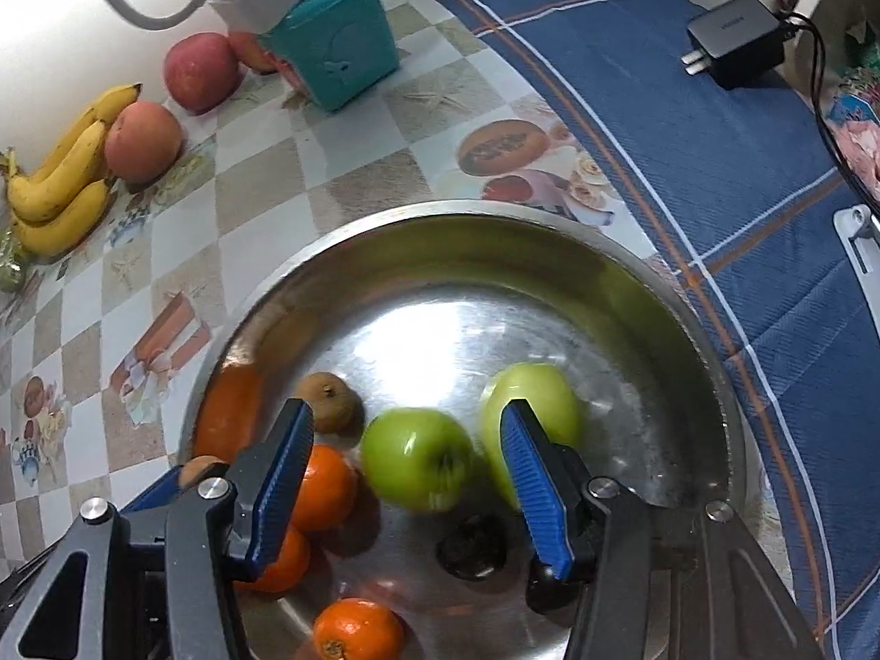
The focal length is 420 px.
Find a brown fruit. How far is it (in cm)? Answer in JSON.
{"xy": [323, 391], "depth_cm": 17.0}
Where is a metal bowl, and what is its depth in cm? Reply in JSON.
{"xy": [414, 302], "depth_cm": 19.3}
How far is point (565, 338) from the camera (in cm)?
16.8
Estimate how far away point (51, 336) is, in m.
0.284
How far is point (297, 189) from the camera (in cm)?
24.5
